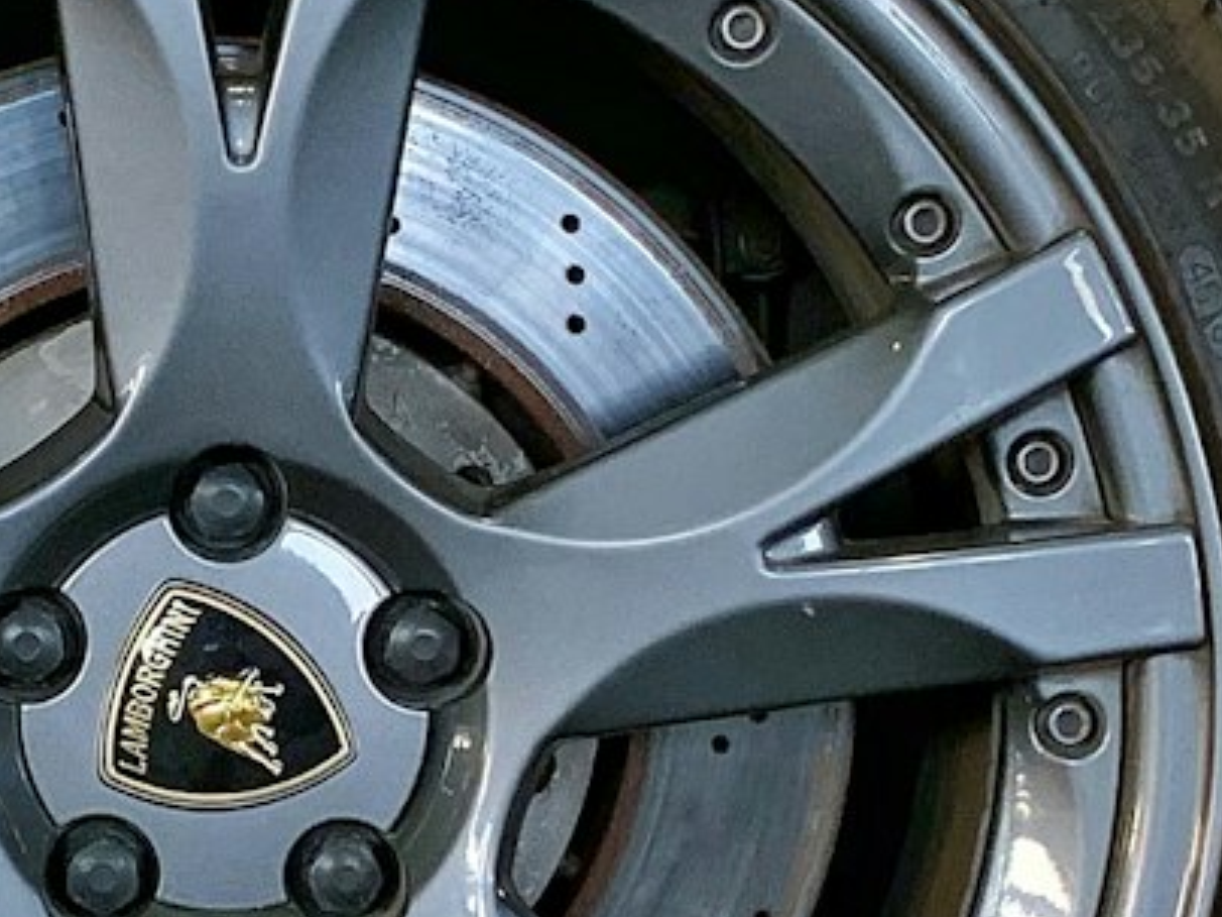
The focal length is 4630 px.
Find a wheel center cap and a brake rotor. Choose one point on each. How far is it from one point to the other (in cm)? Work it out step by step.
Wheel center cap: pixel (216, 706), depth ≈ 124.0 cm
Brake rotor: pixel (455, 394), depth ≈ 135.1 cm
Difference across the image ≈ 11.3 cm
Depth difference = 135.1 - 124.0 = 11.1 cm
Total distance = √(difference across the image² + depth difference²) = √(11.3² + 11.1²) = 15.8 cm
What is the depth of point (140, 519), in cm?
123.7
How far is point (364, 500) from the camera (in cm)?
123.7
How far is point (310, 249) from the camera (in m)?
1.230
